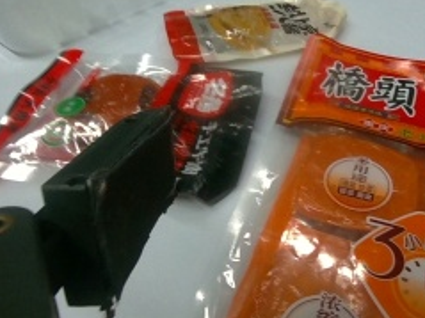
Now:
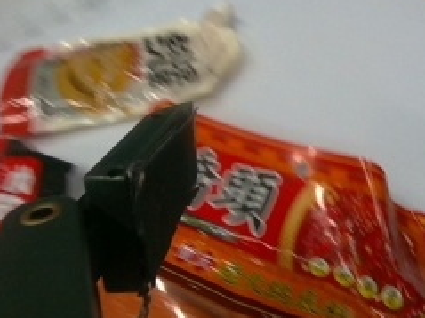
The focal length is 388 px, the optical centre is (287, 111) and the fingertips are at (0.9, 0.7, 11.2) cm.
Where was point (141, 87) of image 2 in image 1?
[279, 34]
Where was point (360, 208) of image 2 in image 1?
out of view
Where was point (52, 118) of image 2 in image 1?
[218, 52]
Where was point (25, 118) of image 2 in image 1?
[198, 52]
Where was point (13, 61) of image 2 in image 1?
[169, 16]
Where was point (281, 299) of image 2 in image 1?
out of view
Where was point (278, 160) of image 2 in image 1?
[411, 72]
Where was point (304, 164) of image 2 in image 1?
out of view
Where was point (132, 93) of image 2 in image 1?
[274, 38]
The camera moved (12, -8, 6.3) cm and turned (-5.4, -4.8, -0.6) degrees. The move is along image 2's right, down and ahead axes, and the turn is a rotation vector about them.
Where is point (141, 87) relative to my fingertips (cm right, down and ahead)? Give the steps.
Match in image 1: (279, 34)
Lens distortion: small
Without the rotation = (279, 34) rotated by (5.4, 4.8, 0.6) degrees = (313, -5)
Parallax in x = 313 − 141 = 172 px
Pixels from centre = 313 − 287 = 26 px
Depth = (focal length × move right − pixels from centre × move ahead) ÷ parallax = (388 × 12 − 26 × 6.3) ÷ 172 = (4656 − 163.8) ÷ 172 = 4492.2 ÷ 172 = 26.1 cm
Right of the camera = (x − centre x) × depth ÷ focal length = (141 − 287) × 26.1 ÷ 388 = -9.8 cm
Down from the camera = (y − centre y) × depth ÷ focal length = (87 − 111) × 26.1 ÷ 388 = -1.6 cm
From the fingertips = (right, down, depth) − fingertips = (-9.8, -1.6, 26.1) − (0.9, 0.7, 11.2) = (-10.7, -2.3, 14.9) cm
Is that point where the fingertips would close? no
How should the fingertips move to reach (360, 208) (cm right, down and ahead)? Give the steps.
Match in image 1: out of view, so can't triangulate
Depth ≈ 18.3 cm
Right of the camera = (x − centre x) × depth ÷ focal length = (360 − 287) × 18.3 ÷ 388 = 3.4 cm
Down from the camera = (y − centre y) × depth ÷ focal length = (208 − 111) × 18.3 ÷ 388 = 4.6 cm
From the fingertips = (right, down, depth) − fingertips = (3.4, 4.6, 18.3) − (0.9, 0.7, 11.2) = (2.5, 3.9, 7.1) cm
Is that point where the fingertips would close? no
